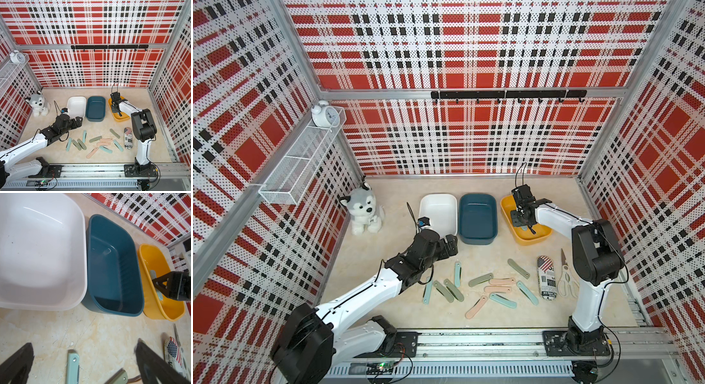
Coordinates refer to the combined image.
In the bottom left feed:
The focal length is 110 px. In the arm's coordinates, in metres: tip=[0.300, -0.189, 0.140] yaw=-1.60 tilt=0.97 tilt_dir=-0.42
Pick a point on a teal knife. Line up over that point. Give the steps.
Teal knife: pixel (72, 366)
Spot straight below the gripper: (49, 341)
Offset right in the image ≈ 0.045 m
Offset up in the image ≈ -0.040 m
Image right, in the arm's axes = (cos(yaw), sin(yaw)) = (cos(-1.60), sin(-1.60)) = (-0.029, -1.000)
Image up, in the arm's axes = (-sin(yaw), cos(yaw)) = (1.000, -0.029)
Move = offset right · image right + offset up · image up = 0.045 · (-0.029, -1.000) + (-0.040) · (1.000, -0.029) = (-0.041, -0.044) m
New position = tip + move = (0.300, -0.189) + (-0.041, -0.044) = (0.259, -0.233) m
Length of the move = √((-0.041)² + (-0.044)²) = 0.060 m
Lined up already (within 0.02 m)? 0.060 ≥ 0.02, so no
